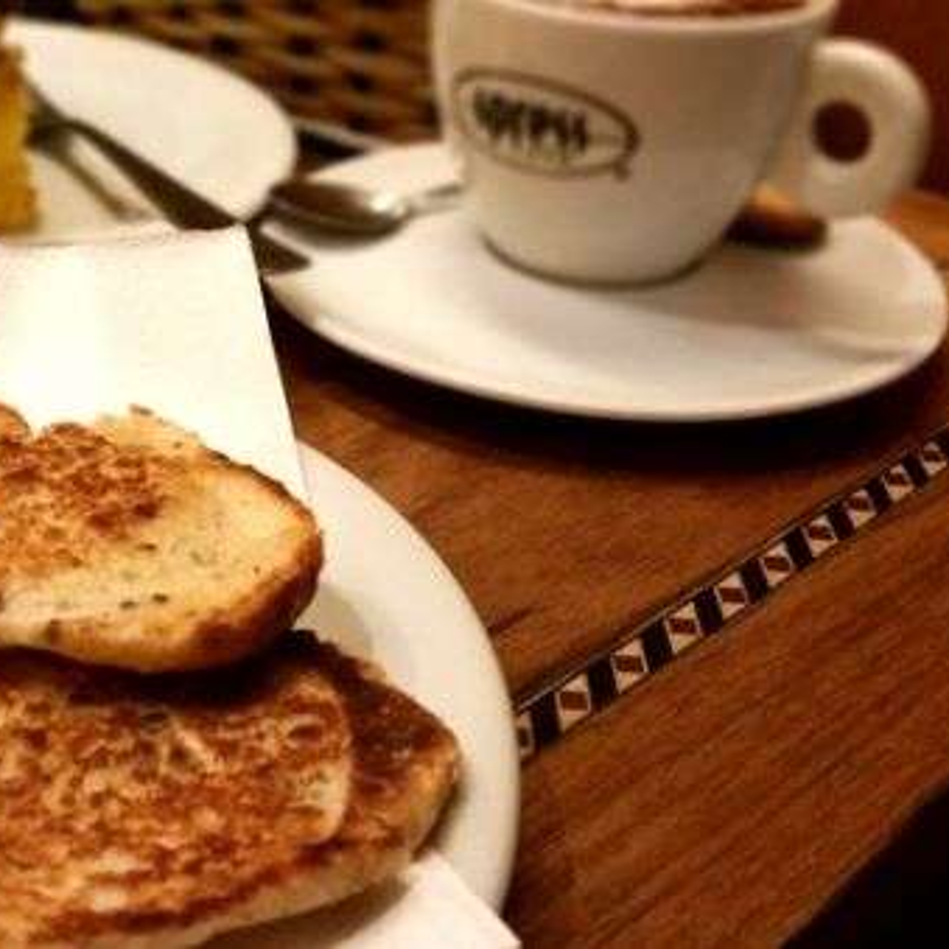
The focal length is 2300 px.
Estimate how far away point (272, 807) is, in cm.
29.4
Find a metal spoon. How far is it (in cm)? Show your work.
Position in the image: (356, 205)
Opposite edges: (270, 205), (452, 205)
Span in pixels = 452 - 270 = 182 px
Actual span ≈ 3.8 cm
Depth = focal length × actual span / span in pixels = 2300 × 3.8 / 182 = 48.0 cm
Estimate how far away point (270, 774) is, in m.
0.30
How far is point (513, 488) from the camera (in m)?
0.40
